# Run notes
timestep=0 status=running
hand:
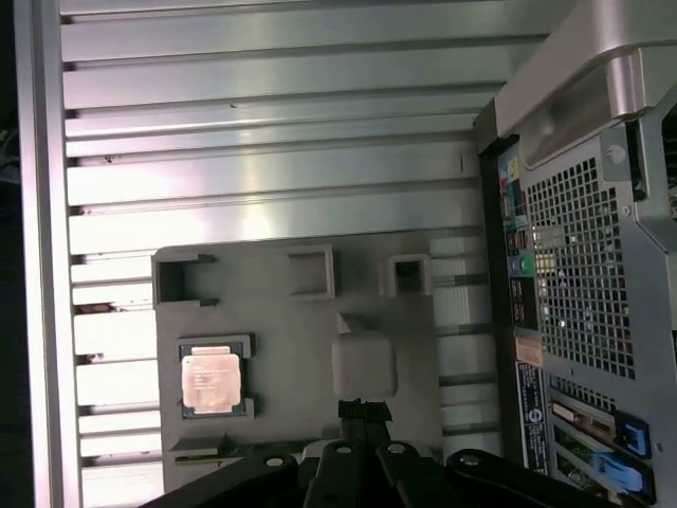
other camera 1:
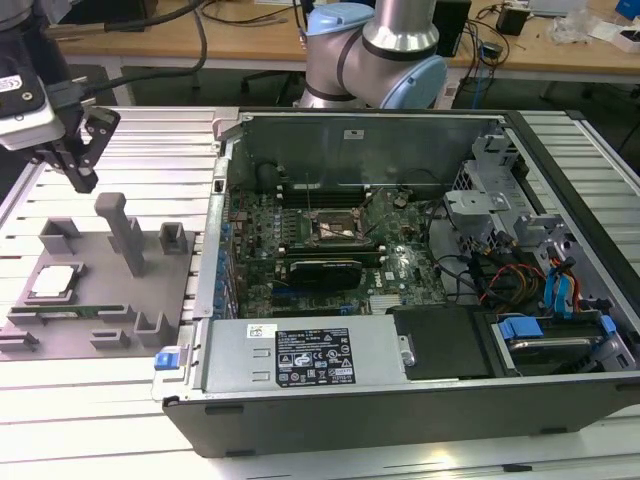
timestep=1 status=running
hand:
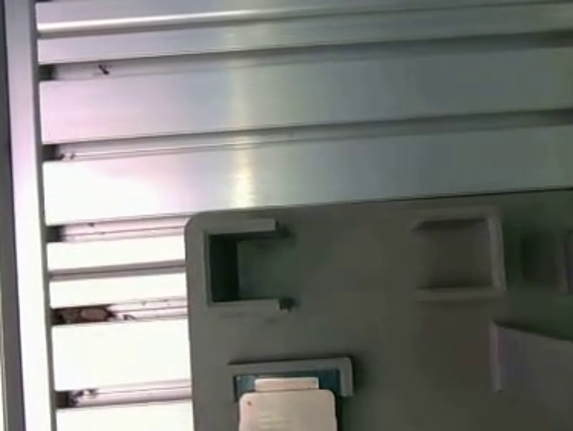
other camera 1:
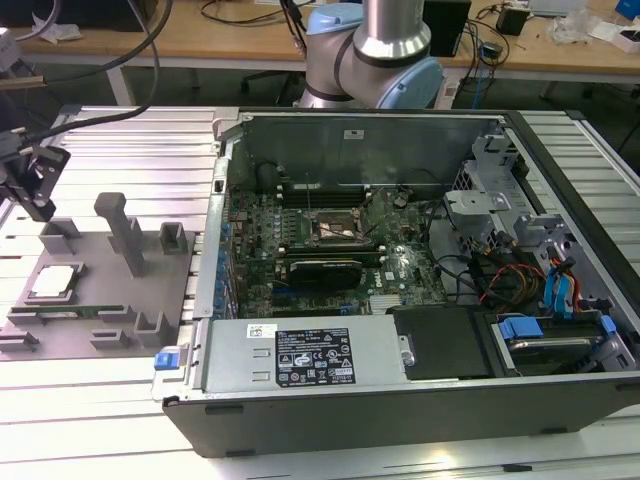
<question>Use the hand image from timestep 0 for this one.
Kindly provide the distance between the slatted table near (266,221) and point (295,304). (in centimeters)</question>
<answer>about 7.0 cm</answer>
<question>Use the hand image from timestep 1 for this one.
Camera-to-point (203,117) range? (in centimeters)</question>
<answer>about 30.5 cm</answer>
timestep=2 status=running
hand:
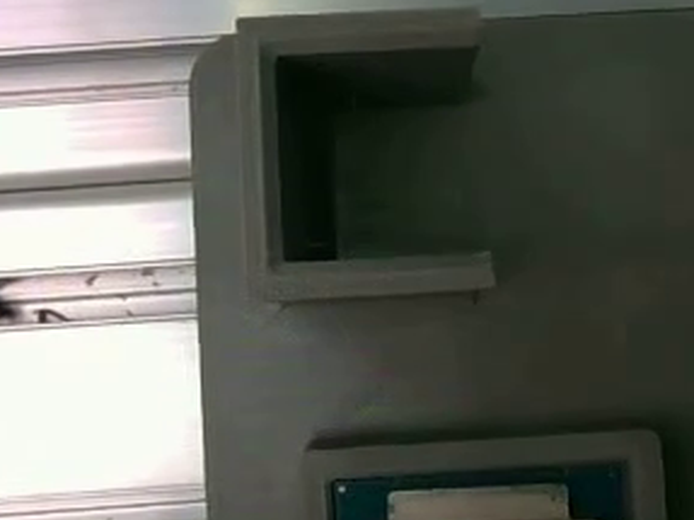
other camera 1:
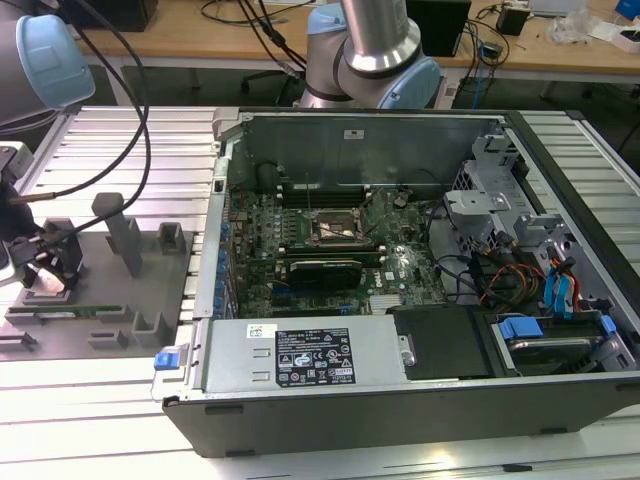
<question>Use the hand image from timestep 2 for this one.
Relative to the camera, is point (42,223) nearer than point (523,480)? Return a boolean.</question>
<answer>false</answer>
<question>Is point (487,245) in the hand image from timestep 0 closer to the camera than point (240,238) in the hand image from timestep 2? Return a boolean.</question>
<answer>false</answer>
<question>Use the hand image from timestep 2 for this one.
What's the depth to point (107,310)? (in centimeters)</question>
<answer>about 17.7 cm</answer>
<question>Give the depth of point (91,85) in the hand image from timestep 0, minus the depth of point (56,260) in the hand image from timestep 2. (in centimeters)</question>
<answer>16.2 cm</answer>
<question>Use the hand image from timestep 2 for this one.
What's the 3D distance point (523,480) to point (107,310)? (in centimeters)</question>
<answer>about 8.0 cm</answer>
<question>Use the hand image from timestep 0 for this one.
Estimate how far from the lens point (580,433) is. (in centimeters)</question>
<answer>about 26.0 cm</answer>
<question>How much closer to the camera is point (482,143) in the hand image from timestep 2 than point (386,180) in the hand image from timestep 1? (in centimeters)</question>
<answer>12.6 cm</answer>
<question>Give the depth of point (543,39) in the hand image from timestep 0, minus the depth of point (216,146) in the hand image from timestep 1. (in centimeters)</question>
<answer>4.8 cm</answer>
